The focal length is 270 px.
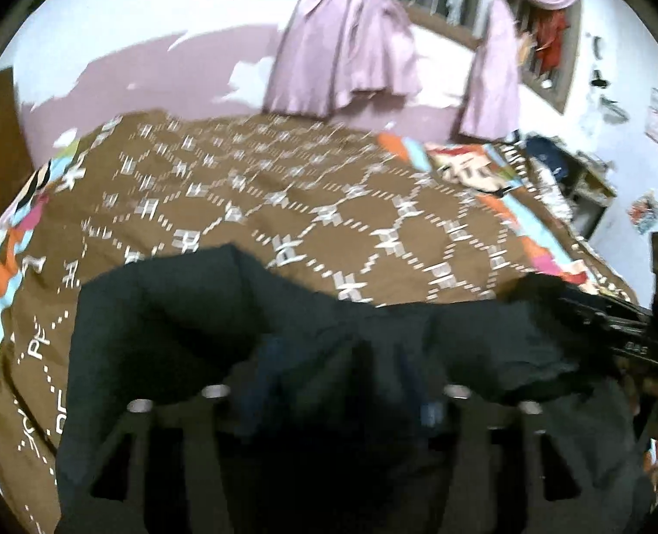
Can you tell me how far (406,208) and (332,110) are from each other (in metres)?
0.543

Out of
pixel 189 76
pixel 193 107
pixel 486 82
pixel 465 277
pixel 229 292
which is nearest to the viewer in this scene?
pixel 229 292

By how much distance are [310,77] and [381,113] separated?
0.308 metres

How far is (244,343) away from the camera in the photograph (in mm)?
136

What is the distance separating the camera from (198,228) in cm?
23.6

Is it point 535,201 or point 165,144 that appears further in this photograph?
point 535,201

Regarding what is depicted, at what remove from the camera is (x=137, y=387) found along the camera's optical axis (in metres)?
0.098

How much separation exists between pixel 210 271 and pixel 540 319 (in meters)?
0.268

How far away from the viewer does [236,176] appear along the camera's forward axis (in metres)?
0.358

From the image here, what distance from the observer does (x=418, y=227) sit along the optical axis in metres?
0.296

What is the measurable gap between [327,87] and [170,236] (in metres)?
0.656

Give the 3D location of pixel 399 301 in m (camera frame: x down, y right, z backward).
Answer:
(0.032, 0.066, -0.245)

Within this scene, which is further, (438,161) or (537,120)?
(537,120)

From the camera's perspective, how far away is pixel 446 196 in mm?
332

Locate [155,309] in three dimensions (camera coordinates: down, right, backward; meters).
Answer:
(0.024, -0.099, -0.127)

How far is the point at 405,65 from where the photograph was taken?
647mm

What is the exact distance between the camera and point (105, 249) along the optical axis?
0.179m
